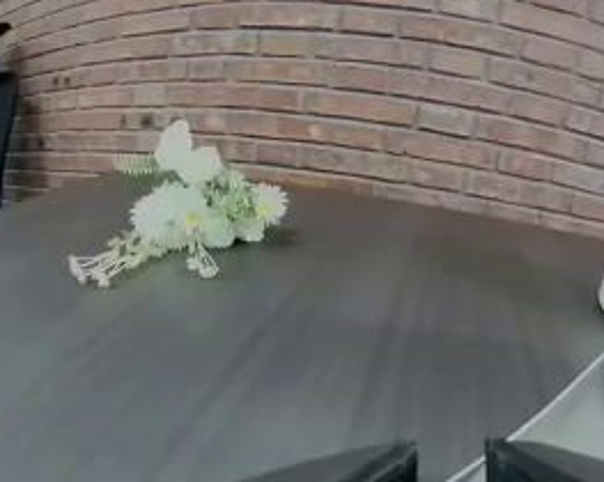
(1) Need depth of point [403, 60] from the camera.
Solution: 63.8 centimeters
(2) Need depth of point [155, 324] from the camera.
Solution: 25.3 centimeters
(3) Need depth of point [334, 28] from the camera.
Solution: 67.2 centimeters
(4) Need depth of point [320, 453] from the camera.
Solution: 14.8 centimeters
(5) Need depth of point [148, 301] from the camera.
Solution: 28.2 centimeters
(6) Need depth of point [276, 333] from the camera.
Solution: 24.0 centimeters
